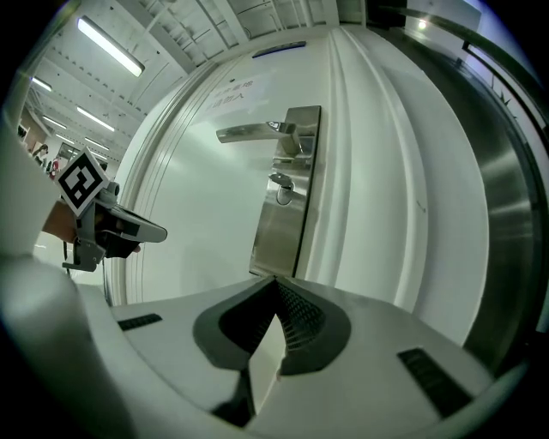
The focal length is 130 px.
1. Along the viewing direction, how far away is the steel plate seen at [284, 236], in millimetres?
181
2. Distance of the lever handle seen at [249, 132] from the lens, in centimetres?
16.8
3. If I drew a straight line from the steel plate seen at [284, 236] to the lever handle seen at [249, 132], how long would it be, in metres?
0.159
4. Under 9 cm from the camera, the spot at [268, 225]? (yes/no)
no
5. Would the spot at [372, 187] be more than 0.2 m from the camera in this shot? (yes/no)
no
